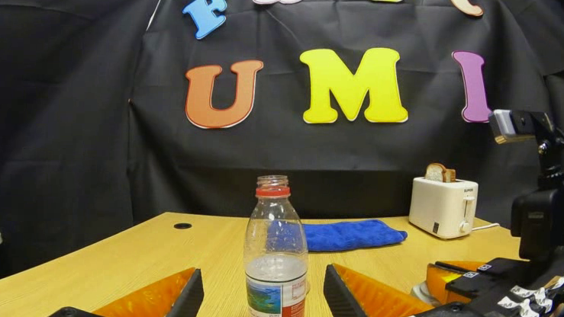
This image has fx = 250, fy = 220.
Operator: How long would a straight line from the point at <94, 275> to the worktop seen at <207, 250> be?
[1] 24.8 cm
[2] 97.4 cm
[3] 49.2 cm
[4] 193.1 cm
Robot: [1]
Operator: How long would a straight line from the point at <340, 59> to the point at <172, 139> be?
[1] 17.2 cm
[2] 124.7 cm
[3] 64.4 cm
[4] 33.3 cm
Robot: [3]
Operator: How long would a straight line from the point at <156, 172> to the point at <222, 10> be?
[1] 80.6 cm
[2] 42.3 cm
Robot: [1]
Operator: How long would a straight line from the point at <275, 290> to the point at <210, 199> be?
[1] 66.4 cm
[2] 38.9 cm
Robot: [1]
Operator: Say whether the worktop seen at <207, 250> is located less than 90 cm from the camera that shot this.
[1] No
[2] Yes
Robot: [2]
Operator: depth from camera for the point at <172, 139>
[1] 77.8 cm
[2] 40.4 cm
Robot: [1]
